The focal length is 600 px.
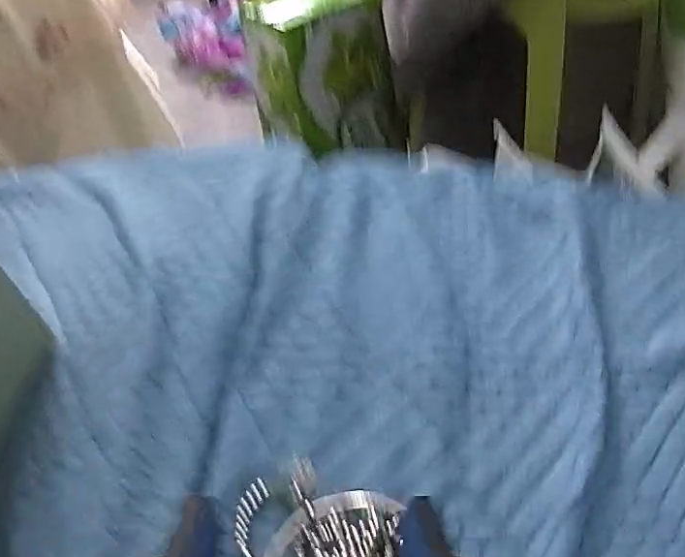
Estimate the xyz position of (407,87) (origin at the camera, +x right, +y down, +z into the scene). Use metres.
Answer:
(0.090, -0.260, 0.778)

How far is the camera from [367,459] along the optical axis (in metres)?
0.23

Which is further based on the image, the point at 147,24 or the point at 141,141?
the point at 147,24

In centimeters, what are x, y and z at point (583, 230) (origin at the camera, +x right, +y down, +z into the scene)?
(12.6, -2.8, 29.4)

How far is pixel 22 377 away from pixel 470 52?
64.6cm

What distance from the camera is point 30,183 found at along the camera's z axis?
16.01 inches

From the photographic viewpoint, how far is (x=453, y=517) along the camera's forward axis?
20.7cm

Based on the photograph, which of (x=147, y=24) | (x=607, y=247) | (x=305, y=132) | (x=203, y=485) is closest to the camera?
(x=203, y=485)

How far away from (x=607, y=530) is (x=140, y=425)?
0.662 ft

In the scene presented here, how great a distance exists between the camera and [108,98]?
0.77 meters

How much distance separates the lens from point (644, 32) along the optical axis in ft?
2.03

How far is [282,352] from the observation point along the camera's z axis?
0.867 ft

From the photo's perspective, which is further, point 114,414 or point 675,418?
point 114,414

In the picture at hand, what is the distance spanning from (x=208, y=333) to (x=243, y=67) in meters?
1.07

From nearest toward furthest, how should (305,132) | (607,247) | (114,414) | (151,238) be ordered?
1. (114,414)
2. (607,247)
3. (151,238)
4. (305,132)

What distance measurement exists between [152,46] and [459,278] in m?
1.50

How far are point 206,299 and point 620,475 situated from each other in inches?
8.15

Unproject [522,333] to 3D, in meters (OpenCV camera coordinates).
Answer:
(0.082, 0.024, 0.262)

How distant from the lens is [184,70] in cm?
135.1

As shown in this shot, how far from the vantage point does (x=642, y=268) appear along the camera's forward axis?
0.28 metres

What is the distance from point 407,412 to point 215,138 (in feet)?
3.28

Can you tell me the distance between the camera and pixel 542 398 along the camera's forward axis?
239 mm

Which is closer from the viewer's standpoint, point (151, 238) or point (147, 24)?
point (151, 238)
